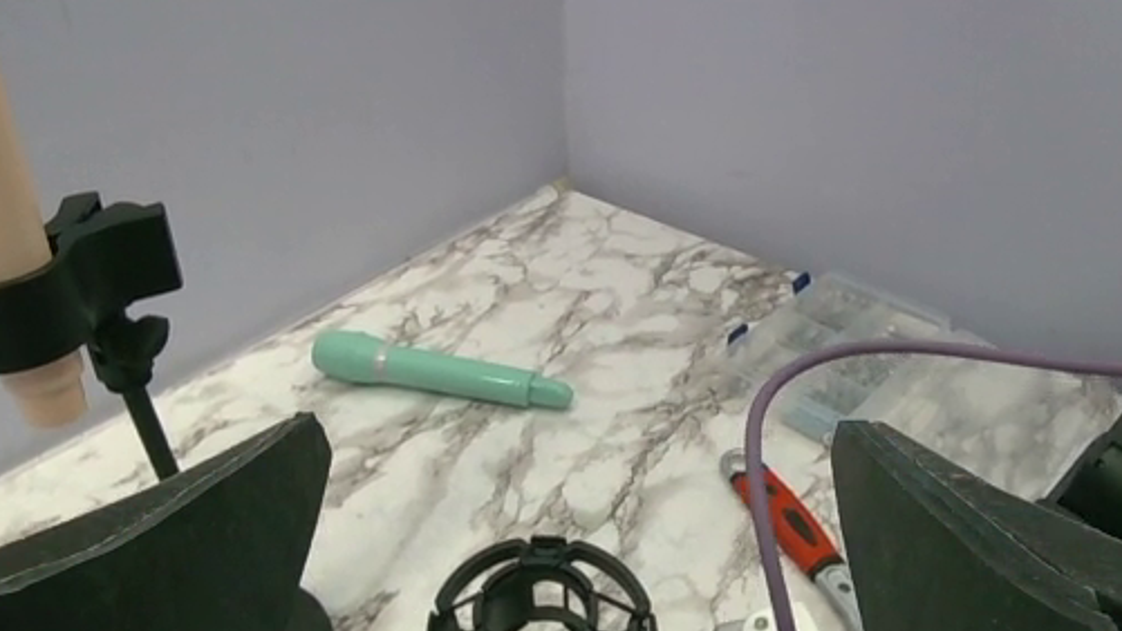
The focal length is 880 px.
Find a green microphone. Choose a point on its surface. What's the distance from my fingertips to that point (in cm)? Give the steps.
Where the fingertips would meet: at (584, 446), depth: about 14.9 cm
Green microphone: at (350, 356), depth: about 77.1 cm
Forward = object depth - fingertip depth = 77.1 - 14.9 = 62.2 cm
Right of the fingertips: about -23.3 cm
Down from the fingertips: about 0.0 cm
Total distance = sqrt(forward^2 + right^2 + down^2) = sqrt(62.2^2 + (-23.3)^2 + 0.0^2) = 66.4 cm
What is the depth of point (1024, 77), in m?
0.760
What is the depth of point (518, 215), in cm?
106.0
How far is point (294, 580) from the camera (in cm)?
13.5
